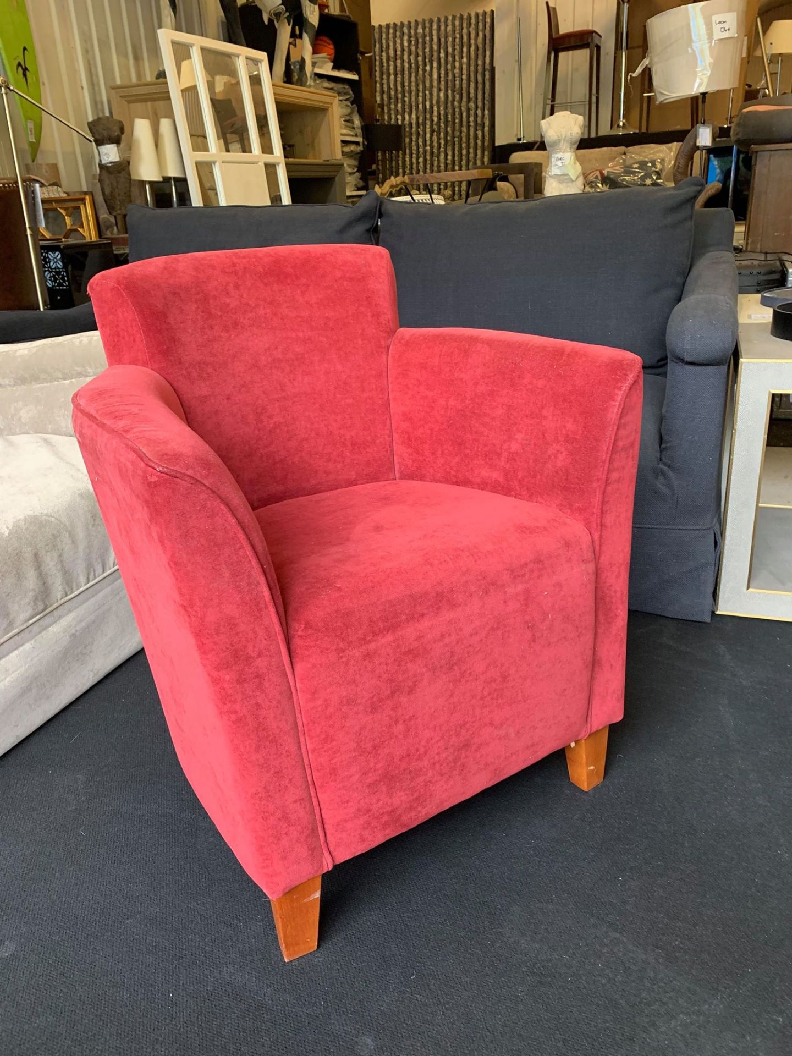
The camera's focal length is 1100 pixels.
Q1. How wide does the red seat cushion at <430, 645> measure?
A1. Around 0.50 meters.

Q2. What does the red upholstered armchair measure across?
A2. Around 0.76 meters.

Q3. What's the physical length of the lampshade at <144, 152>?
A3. Around 0.21 meters.

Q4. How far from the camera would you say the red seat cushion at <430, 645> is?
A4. Around 1.50 meters.

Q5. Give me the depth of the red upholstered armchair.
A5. Around 1.56 meters.

